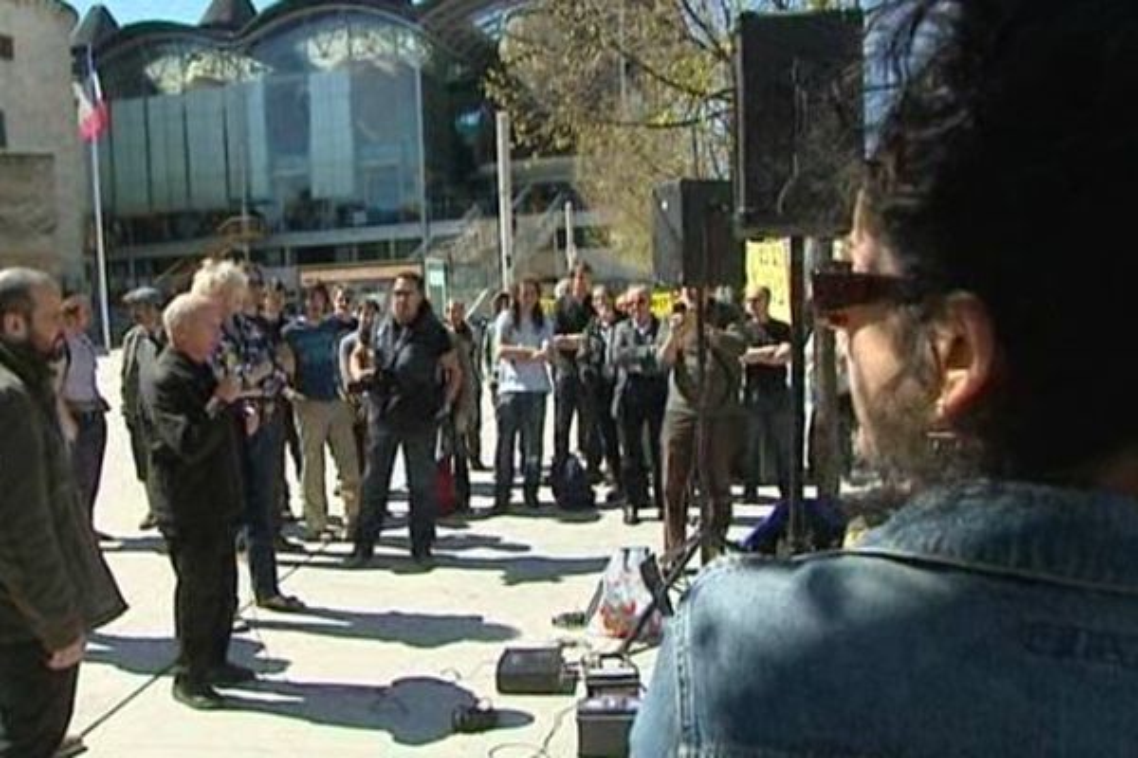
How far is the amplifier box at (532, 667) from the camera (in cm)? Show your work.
Opposite edges: (495, 671), (578, 669)
Actual size ≈ 34.6 cm
Size in pixels = √((578 - 495)² + (671 - 669)²) = 83 px
Focal length ≈ 1320 px
Distance = focal length · actual size / size in pixels = 1320 · 34.6 / 83 = 550.3 cm
